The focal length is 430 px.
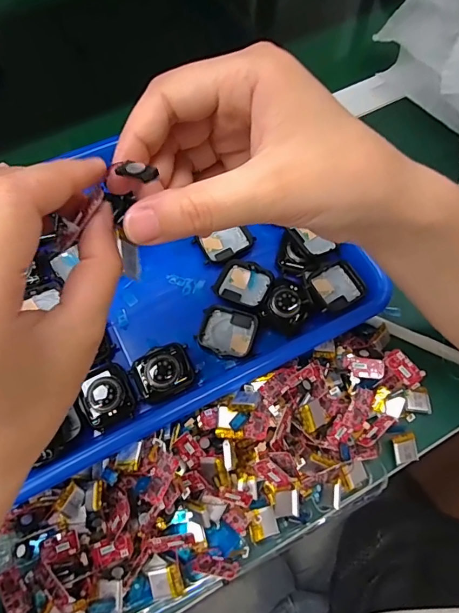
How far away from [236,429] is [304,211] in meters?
0.176

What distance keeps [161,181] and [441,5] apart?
35.2cm

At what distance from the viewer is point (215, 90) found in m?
0.162

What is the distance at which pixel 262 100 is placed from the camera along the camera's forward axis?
162 millimetres

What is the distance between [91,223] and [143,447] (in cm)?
17.4

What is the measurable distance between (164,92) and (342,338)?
0.241m

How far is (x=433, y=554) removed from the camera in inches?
14.05

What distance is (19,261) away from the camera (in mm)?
126

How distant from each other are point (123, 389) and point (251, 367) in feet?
0.311

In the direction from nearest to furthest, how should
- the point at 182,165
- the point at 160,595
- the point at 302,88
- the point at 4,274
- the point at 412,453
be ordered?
1. the point at 4,274
2. the point at 302,88
3. the point at 182,165
4. the point at 160,595
5. the point at 412,453

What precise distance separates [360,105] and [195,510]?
414 millimetres

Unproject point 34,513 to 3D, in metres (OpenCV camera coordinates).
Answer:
(-0.131, 0.139, 0.290)

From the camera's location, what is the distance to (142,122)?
0.540 ft

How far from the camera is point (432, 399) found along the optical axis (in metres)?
0.333

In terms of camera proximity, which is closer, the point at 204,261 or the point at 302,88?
the point at 302,88

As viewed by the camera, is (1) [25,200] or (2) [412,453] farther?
(2) [412,453]

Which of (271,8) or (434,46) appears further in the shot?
(271,8)

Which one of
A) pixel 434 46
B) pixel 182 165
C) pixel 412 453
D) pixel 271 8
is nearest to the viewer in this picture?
pixel 182 165

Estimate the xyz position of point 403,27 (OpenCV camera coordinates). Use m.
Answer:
(0.166, -0.266, 0.411)

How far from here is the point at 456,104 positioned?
34.9cm

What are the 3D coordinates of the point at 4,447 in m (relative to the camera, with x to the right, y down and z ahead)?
(-0.079, 0.050, 0.152)

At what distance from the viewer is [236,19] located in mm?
1728

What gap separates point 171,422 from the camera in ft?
0.993
